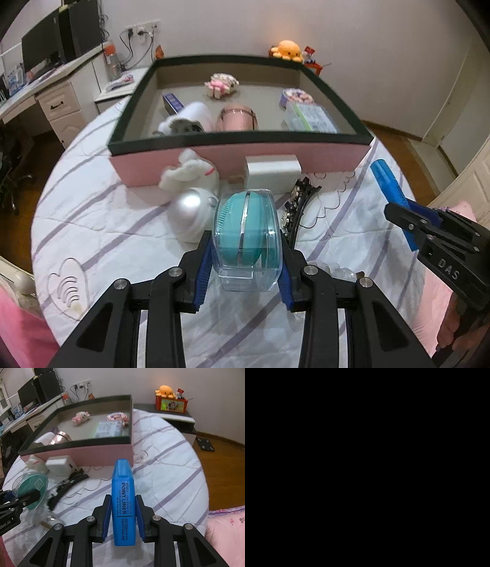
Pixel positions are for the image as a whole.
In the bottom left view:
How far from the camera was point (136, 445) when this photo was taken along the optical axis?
208mm

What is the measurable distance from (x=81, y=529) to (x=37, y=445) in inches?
8.68

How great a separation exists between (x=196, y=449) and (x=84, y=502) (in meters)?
1.41

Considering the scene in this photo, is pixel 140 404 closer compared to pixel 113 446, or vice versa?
pixel 113 446

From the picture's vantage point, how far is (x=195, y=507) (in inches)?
4.77

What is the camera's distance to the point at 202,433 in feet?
4.08

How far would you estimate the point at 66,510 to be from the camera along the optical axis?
141 mm

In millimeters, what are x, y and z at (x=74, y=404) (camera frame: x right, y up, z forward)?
(-162, 217, 305)

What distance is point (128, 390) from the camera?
1.02 meters

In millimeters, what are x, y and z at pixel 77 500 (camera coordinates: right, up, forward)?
(-68, -50, 150)

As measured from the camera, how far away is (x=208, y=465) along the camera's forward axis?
0.96m

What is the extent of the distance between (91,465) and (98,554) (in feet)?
0.47

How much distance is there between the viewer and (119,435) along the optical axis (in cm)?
18.5

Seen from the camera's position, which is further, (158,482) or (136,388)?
(136,388)

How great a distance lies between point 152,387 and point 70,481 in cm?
127.6

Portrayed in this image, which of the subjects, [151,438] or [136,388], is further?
[136,388]

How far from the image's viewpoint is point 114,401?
0.978 ft

